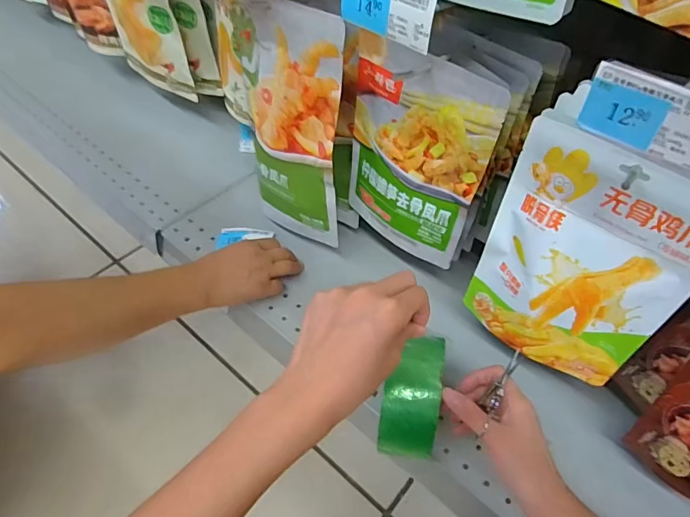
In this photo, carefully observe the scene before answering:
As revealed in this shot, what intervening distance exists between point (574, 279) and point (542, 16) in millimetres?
214

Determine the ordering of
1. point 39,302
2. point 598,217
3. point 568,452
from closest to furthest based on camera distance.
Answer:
point 598,217 → point 39,302 → point 568,452

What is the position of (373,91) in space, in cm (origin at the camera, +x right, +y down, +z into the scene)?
(3.2, -17.7, 47.1)

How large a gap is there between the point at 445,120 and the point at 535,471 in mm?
316

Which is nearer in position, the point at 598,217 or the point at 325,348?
the point at 325,348

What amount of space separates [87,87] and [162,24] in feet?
1.056

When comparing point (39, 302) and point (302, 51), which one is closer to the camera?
point (39, 302)

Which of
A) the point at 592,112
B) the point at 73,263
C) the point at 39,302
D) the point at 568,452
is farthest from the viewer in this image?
the point at 73,263

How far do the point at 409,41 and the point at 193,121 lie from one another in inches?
24.85

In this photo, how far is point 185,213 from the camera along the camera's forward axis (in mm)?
712

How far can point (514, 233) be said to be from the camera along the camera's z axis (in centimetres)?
40.9

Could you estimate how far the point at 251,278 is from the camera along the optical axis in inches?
21.50

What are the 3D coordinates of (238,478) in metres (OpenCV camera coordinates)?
(-0.055, 0.115, 0.240)

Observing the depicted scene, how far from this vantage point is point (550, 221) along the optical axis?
0.374 meters

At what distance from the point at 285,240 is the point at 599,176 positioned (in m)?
0.442

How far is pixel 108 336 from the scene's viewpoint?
1.479ft

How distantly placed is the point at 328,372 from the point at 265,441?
5.1 cm

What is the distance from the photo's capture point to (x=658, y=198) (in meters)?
0.323

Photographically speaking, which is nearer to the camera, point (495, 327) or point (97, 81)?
point (495, 327)

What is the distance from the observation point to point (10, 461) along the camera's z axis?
0.608 metres

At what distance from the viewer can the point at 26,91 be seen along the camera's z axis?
3.040 ft

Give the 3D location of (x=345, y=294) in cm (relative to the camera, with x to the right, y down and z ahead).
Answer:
(0.1, 2.4, 30.3)

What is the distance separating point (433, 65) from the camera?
41.2cm
